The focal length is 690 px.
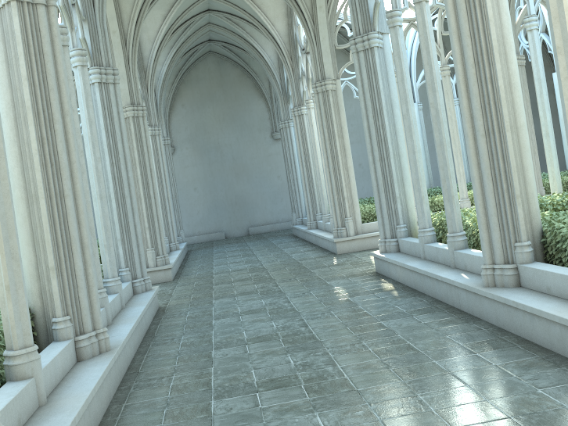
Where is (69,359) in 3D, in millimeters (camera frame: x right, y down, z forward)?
(-1936, 1323, 6325)

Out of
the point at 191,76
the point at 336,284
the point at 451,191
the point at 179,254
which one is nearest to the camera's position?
the point at 451,191

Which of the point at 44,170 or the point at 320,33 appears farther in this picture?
the point at 320,33

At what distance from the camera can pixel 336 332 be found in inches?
310

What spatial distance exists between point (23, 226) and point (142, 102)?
13558 mm

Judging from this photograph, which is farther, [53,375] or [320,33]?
[320,33]

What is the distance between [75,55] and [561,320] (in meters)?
7.23

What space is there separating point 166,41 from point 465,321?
15.5m

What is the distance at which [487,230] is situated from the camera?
727 cm

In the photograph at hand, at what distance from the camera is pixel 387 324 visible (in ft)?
25.8

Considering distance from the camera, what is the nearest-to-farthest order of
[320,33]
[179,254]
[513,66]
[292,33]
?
[513,66]
[320,33]
[179,254]
[292,33]

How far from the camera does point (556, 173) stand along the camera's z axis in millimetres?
12114

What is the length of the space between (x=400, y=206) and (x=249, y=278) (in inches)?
152

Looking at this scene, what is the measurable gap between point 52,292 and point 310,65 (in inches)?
509

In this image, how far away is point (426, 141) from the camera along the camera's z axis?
83.0 feet

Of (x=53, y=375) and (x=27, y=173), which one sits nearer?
(x=53, y=375)

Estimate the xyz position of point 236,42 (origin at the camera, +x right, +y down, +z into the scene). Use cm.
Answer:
(-169, -608, 2450)

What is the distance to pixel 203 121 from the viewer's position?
28637 millimetres

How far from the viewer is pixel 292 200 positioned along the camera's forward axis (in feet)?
80.2

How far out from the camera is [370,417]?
16.3ft

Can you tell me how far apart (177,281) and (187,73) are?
49.0 feet

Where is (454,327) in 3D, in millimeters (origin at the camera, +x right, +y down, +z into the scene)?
(1774, 1191, 7251)

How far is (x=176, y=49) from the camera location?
23.1m
